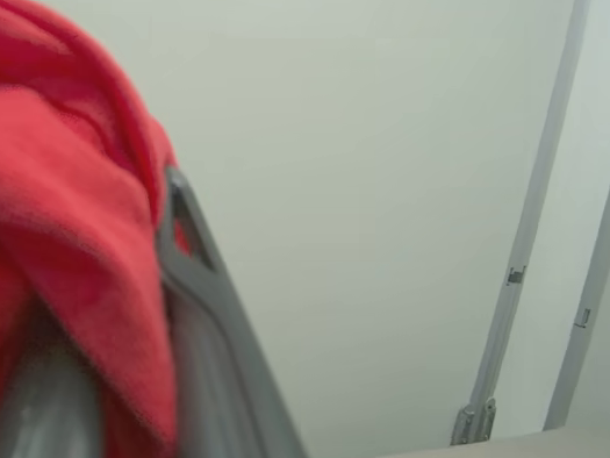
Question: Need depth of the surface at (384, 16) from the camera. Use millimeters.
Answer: The camera is 816 millimeters from the surface at (384, 16).

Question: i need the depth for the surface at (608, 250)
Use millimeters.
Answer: I'd say 1034 millimeters.

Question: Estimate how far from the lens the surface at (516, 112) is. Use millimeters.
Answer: About 1083 millimeters.

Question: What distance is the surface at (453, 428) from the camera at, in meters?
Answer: 1.269 meters, roughly.

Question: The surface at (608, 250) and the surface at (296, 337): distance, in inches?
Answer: Approximately 20.1 inches.

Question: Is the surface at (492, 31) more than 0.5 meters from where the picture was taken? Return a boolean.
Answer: True

